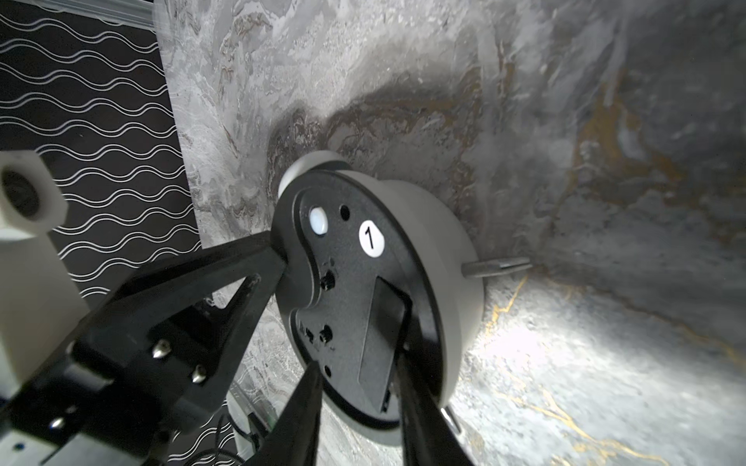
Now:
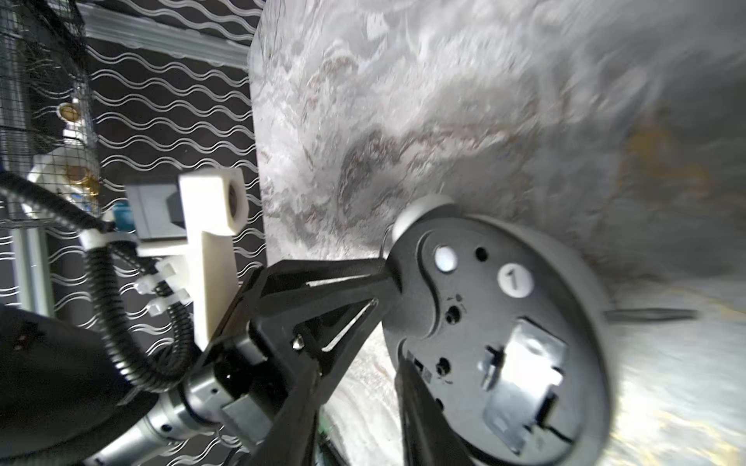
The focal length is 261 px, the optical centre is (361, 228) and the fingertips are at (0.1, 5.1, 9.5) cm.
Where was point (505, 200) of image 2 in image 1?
[444, 198]
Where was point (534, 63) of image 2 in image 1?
[471, 20]
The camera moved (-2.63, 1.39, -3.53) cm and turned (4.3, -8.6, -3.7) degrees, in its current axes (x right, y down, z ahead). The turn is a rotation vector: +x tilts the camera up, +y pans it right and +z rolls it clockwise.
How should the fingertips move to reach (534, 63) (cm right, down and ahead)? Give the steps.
Match in image 1: (471, 20)
Lens distortion: small, but non-square pixels can throw off triangulation
Depth ≈ 13.9 cm
Right of the camera ≈ 9.2 cm
Down from the camera ≈ -8.2 cm
From the fingertips = (right, down, depth) − fingertips = (9.2, -8.2, 13.9) − (0.1, 5.1, 9.5) = (9.1, -13.3, 4.4) cm
Is that point where the fingertips would close? no
